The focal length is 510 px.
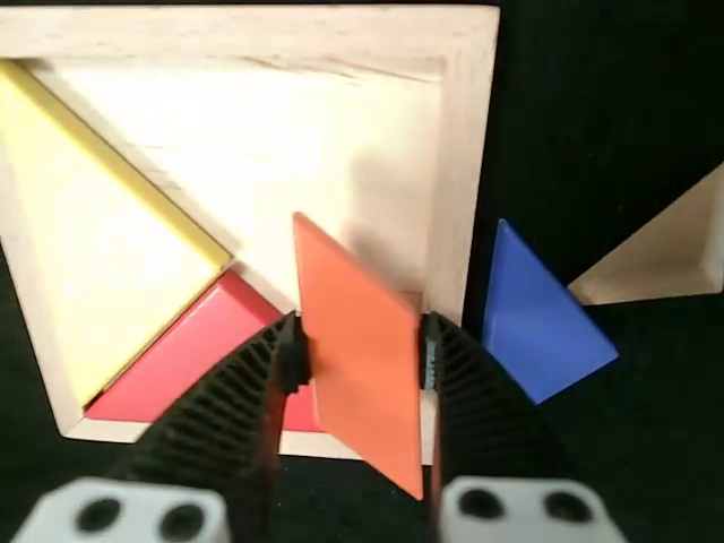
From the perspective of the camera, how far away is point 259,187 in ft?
0.412

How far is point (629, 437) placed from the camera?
0.496ft

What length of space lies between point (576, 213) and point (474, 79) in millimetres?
42

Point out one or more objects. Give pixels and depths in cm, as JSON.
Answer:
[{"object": "red triangle", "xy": [194, 363], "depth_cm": 14.4}, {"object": "orange parallelogram", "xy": [360, 375], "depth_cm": 12.1}, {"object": "tray", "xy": [465, 170], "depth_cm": 11.6}, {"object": "blue triangle", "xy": [536, 324], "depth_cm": 13.3}, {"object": "yellow triangle", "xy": [103, 238], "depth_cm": 13.2}]

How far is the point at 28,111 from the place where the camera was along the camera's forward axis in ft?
0.391

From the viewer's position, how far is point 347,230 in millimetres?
127

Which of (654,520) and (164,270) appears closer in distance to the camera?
(164,270)

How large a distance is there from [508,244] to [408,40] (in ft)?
0.173

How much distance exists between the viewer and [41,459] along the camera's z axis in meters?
0.172

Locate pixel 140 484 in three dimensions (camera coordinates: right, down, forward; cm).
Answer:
(-3.2, 3.4, 7.8)

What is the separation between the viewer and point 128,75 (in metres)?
0.117

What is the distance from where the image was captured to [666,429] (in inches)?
5.87

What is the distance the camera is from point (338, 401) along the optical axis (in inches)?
5.03

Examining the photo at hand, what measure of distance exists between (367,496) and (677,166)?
0.132 m

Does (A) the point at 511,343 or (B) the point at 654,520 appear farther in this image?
(B) the point at 654,520

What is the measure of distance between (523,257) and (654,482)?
0.299 ft

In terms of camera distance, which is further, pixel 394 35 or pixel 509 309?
pixel 509 309

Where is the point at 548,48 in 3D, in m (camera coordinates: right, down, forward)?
(0.041, -0.046, 0.111)
